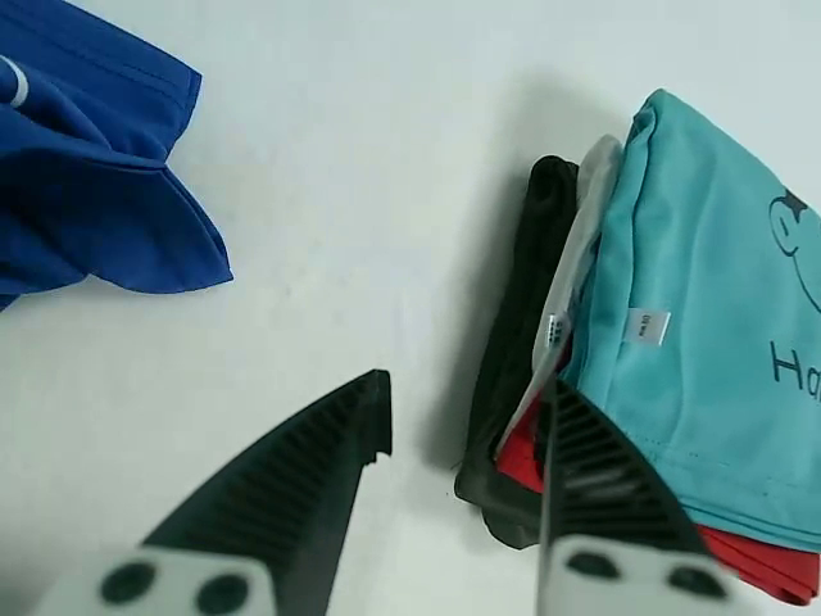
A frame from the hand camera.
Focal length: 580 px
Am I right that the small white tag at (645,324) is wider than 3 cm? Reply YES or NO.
NO.

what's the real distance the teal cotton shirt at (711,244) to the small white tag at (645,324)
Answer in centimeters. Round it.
6 cm.

